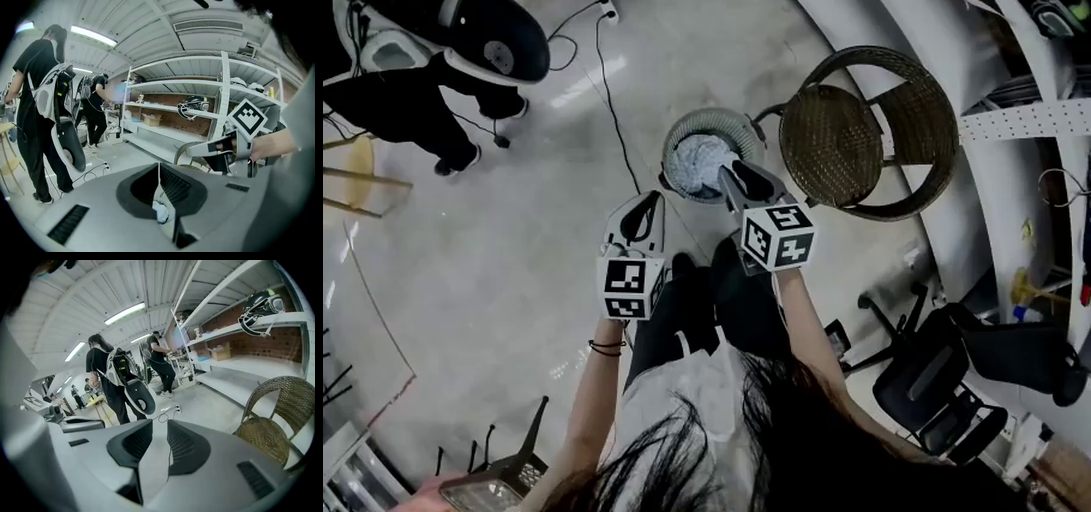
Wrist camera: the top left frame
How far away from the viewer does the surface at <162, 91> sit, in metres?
1.731 m
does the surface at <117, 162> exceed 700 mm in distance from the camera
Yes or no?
yes
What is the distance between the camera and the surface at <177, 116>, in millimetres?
1741 mm
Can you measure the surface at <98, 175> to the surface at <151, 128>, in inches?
44.2 in
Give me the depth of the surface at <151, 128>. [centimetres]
136.0 cm
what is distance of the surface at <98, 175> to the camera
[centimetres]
74.5 cm
